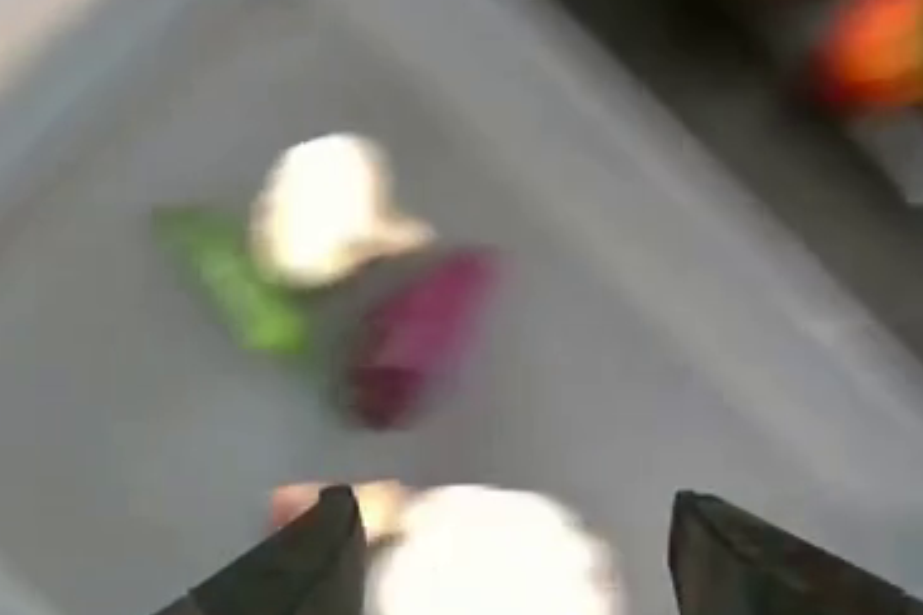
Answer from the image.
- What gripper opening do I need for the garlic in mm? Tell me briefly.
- 42 millimeters
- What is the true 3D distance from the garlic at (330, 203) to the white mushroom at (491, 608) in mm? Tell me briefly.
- About 110 millimeters apart.
